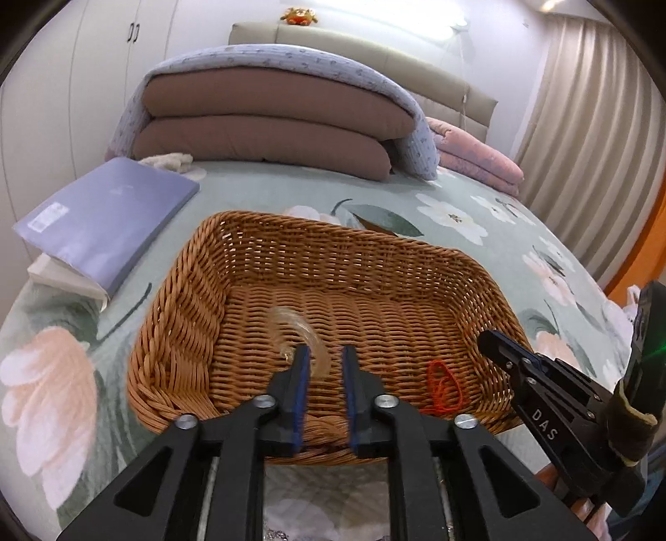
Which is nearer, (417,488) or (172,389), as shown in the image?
(417,488)

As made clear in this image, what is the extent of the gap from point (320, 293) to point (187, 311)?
12.6 cm

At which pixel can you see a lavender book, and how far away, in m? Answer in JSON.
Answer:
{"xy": [113, 212], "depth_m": 0.222}

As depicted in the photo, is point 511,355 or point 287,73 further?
point 287,73

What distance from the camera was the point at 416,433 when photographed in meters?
0.06

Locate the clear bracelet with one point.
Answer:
[300, 329]

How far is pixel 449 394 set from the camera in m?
0.19

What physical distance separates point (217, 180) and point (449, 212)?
0.51m

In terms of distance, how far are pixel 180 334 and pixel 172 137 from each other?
1.637 ft

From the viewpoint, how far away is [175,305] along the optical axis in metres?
0.14

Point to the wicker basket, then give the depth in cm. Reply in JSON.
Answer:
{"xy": [332, 230], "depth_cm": 22.8}

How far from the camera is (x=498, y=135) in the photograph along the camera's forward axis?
1547mm

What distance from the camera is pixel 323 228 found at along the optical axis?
8.92 inches

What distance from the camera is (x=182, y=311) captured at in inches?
5.68

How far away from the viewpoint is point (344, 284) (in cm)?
24.9

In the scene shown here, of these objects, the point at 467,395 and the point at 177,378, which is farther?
the point at 467,395

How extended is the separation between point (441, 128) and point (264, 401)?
54.79 inches

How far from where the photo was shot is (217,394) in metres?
0.15

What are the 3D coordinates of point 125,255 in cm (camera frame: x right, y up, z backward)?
(-21.4, 3.1, -20.9)

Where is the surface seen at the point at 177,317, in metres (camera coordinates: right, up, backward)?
(-0.092, -0.020, -0.137)
